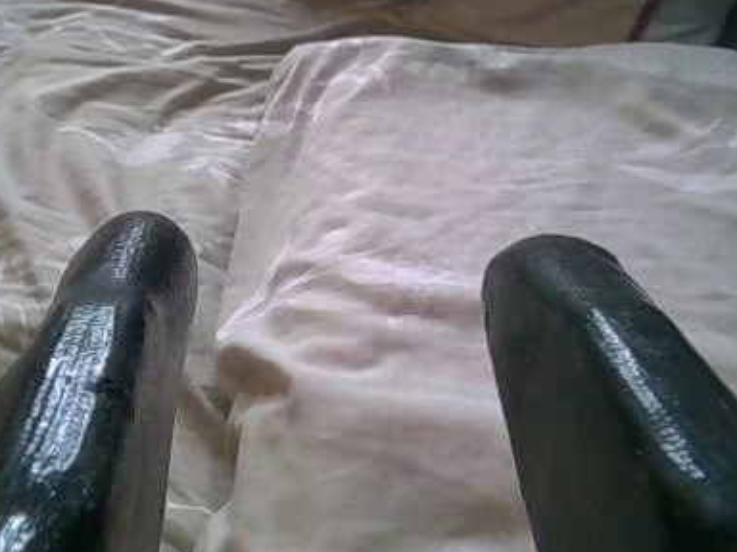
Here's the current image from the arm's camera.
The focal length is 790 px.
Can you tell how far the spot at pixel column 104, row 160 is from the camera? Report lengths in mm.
598 mm.
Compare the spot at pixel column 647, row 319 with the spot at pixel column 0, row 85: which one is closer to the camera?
The spot at pixel column 647, row 319.
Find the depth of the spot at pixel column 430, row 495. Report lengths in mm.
325 mm.
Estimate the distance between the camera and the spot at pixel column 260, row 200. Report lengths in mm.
544 mm.
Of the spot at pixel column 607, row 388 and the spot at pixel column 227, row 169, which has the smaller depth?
The spot at pixel column 607, row 388.
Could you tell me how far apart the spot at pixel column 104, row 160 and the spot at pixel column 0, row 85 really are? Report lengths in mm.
144 mm.
